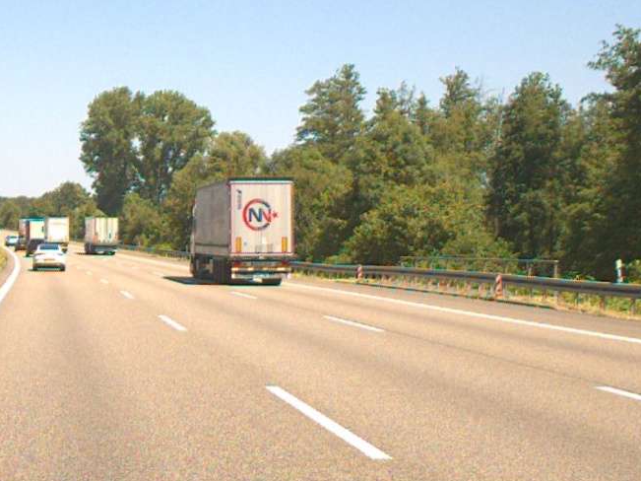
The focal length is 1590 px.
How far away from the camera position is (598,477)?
1096 cm

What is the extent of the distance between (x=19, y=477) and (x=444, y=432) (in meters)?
4.33

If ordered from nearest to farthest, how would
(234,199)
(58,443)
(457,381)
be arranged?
(58,443) → (457,381) → (234,199)

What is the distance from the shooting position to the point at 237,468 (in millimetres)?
10968

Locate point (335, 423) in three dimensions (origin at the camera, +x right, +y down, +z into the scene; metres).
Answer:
(0.12, 1.51, 13.98)

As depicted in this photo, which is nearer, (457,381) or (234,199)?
(457,381)

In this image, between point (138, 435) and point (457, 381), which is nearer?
point (138, 435)

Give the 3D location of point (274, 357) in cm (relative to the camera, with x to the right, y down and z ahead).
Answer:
(-64, 153, 2206)

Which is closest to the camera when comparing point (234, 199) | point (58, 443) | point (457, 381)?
point (58, 443)

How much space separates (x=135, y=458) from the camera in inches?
450

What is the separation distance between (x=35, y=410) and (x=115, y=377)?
4070mm

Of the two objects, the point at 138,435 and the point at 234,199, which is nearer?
the point at 138,435

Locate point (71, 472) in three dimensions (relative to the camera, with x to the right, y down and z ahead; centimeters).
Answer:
(-168, 149, 1063)

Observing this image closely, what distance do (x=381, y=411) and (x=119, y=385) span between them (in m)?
3.55

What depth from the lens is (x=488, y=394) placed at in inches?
667

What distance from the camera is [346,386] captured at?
58.1 feet

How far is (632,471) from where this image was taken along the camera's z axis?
11345mm

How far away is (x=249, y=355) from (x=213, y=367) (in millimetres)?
2363

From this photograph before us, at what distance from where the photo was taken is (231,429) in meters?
13.4

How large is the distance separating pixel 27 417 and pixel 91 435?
151 cm

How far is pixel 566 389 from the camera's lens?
57.9 ft

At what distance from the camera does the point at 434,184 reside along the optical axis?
81095 millimetres

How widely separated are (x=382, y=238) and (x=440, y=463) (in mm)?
68223
